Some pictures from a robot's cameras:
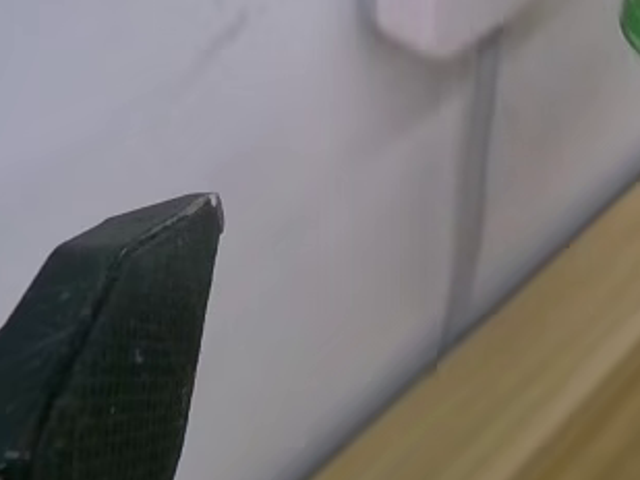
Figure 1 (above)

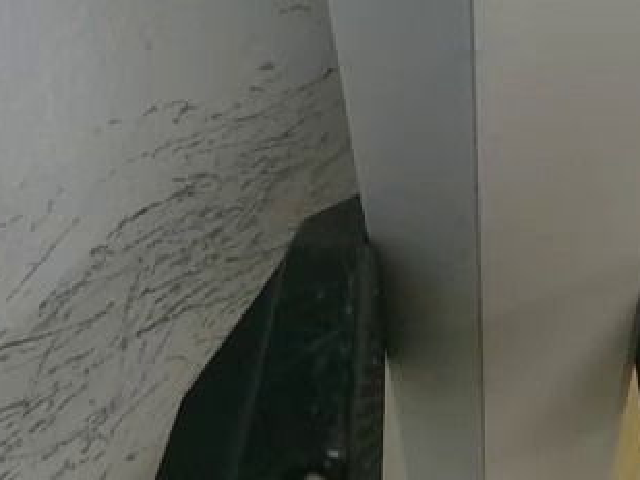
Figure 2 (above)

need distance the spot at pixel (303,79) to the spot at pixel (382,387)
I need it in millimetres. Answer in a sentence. Going straight from the spot at pixel (303,79) to the spot at pixel (382,387) covers 59 millimeters.
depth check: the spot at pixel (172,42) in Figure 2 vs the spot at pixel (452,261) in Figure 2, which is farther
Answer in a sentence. Of the spot at pixel (172,42) in Figure 2 and the spot at pixel (452,261) in Figure 2, the more distant from the viewpoint is the spot at pixel (172,42) in Figure 2.
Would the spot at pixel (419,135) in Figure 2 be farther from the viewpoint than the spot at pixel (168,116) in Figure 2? no
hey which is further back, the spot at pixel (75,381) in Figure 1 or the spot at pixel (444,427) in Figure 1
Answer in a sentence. In terms of distance to the camera, between the spot at pixel (75,381) in Figure 1 and the spot at pixel (444,427) in Figure 1 the larger belongs to the spot at pixel (444,427) in Figure 1.
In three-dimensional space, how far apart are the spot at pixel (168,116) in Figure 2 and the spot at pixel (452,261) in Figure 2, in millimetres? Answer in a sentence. The real-world distance between the spot at pixel (168,116) in Figure 2 and the spot at pixel (452,261) in Figure 2 is approximately 46 millimeters.
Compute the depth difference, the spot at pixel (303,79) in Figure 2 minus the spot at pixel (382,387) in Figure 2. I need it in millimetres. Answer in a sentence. Along the optical axis, the spot at pixel (303,79) in Figure 2 lies beyond the spot at pixel (382,387) in Figure 2 by 43 millimeters.
